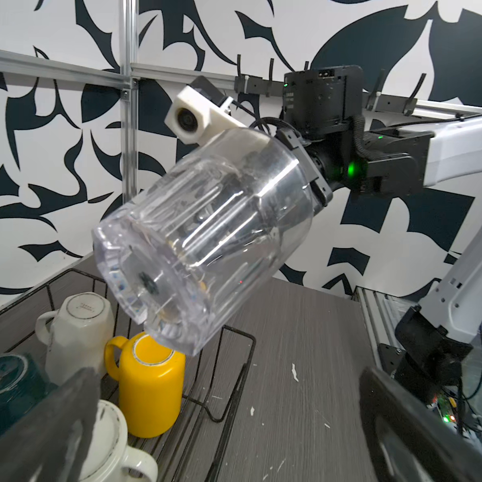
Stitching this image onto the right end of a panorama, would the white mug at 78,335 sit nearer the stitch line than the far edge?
yes
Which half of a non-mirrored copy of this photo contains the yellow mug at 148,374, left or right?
left
